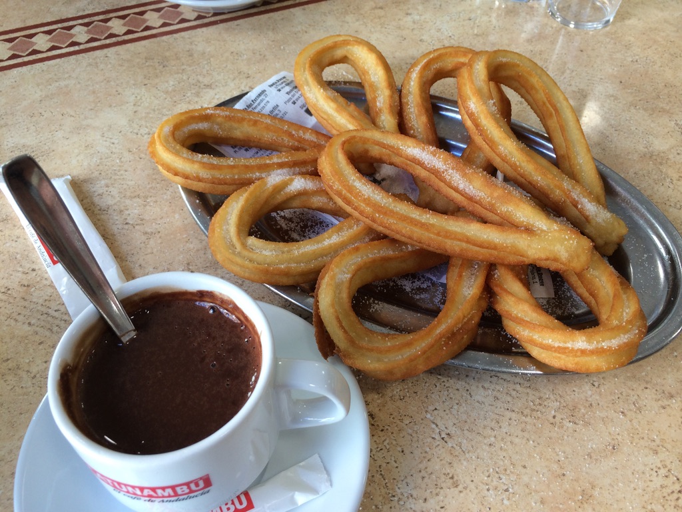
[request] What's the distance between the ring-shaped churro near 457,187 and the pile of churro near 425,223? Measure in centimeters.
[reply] The distance is about 2.7 cm.
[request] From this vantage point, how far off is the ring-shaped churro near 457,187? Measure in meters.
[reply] 0.394 m from the camera.
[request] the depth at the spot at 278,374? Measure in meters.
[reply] Looks like 0.300 m.
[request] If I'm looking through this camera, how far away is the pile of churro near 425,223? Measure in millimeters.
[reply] Its depth is about 382 mm.
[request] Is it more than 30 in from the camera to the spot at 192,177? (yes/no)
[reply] No.
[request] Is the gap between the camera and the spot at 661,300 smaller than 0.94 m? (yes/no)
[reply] Yes.
